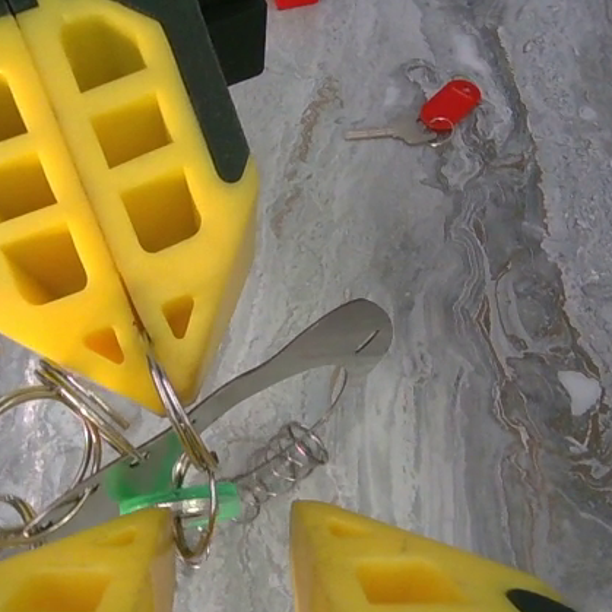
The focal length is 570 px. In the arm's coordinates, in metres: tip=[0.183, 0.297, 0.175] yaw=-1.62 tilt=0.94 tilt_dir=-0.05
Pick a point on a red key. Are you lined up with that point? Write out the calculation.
Red key: pixel (444, 107)
Going straight down, the gripper lands at: (235, 586)
Gap right in the picture: about 0.129 m
Gap up in the picture: about 0.254 m
Picture right, in the arm's axes = (cos(yaw), sin(yaw)) = (cos(-1.62), sin(-1.62)) = (-0.049, -0.999)
Picture up, in the arm's axes = (-sin(yaw), cos(yaw)) = (0.999, -0.049)
Move = gap right * picture right + gap up * picture up = 0.129 * (-0.049, -0.999) + 0.254 * (0.999, -0.049) = (0.247, -0.141) m
New position = tip + move = (0.183, 0.297) + (0.247, -0.141) = (0.430, 0.156) m
Distance to move = sqrt(0.247^2 + (-0.141)^2) = 0.284 m
Lined up (within 0.02 m)? 0.284 >= 0.02, so no
